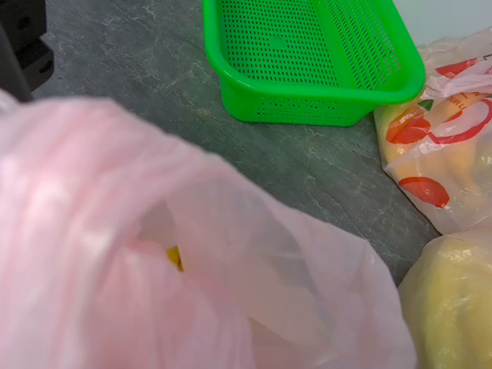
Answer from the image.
<question>The gripper needs to line up with the thin pink plastic bag @ (489, 149); what side-to-side move does that take? Tell me briefly.</question>
<answer>Should be 281 millimetres to the right.</answer>
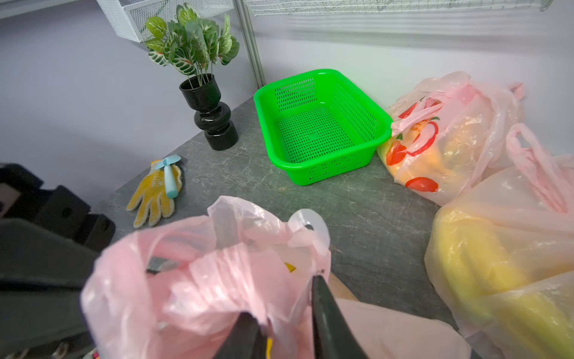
<question>The gripper needs to line up with the thin pink plastic bag @ (499, 257); what side-to-side move does that take? Tell me briefly.</question>
<answer>Should be 239 millimetres to the right.</answer>
